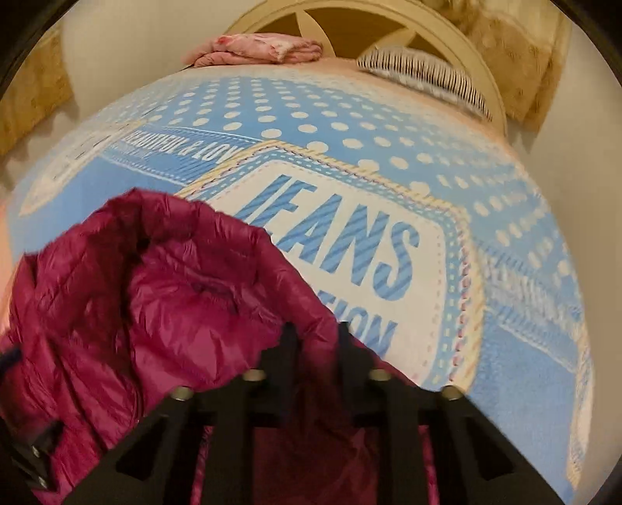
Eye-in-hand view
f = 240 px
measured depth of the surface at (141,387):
4 inches
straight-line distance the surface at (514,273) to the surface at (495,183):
9 inches
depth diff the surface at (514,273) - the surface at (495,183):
-5 inches
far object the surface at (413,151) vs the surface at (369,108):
The surface at (369,108)
